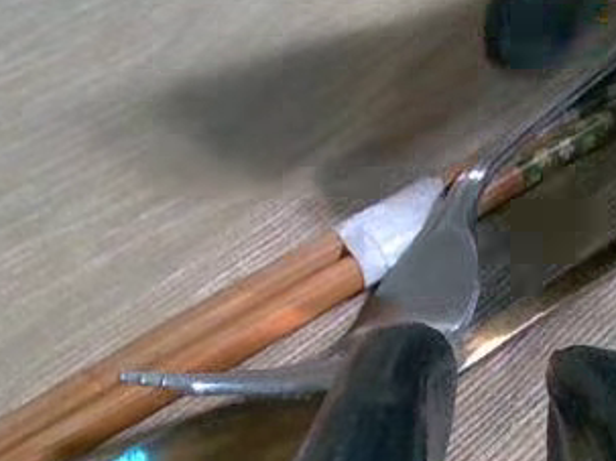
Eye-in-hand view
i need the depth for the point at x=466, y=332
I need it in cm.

It's roughly 14.4 centimetres from the lens.

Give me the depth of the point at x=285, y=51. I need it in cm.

Maybe 22.3 centimetres.

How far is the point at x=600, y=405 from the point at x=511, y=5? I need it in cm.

They're about 9.1 centimetres apart.

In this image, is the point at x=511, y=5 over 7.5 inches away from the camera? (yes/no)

No.

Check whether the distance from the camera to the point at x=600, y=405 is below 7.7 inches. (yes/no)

Yes.

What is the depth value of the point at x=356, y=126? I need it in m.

The camera is 0.194 metres from the point at x=356, y=126.

